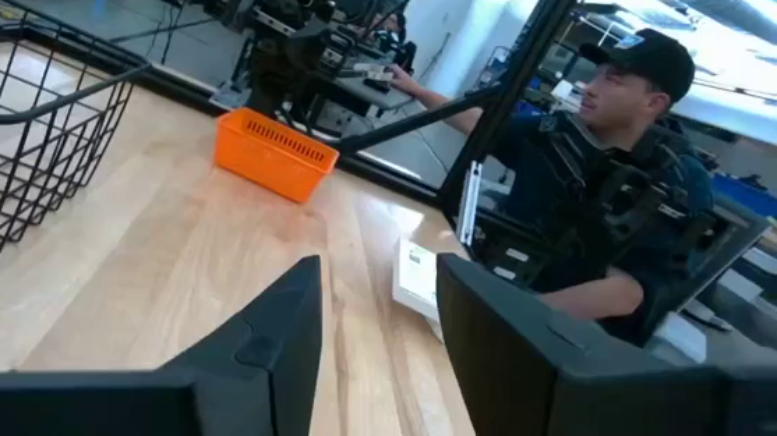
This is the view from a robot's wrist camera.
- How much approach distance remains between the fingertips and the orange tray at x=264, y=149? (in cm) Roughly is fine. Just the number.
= 43
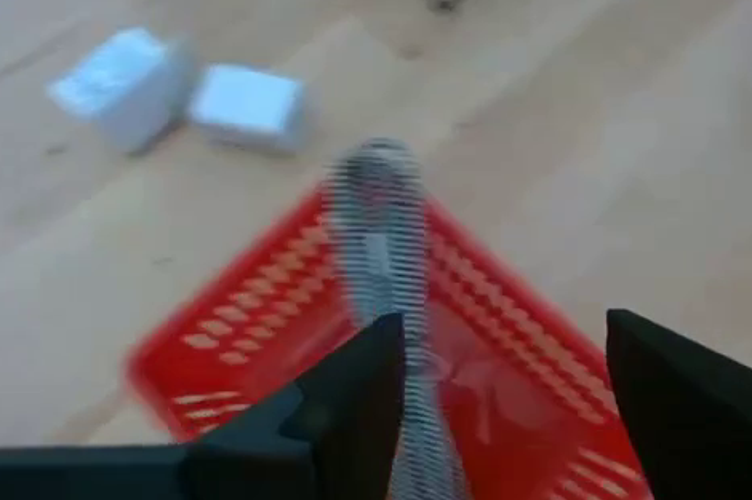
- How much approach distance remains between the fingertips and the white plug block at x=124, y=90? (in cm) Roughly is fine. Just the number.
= 14
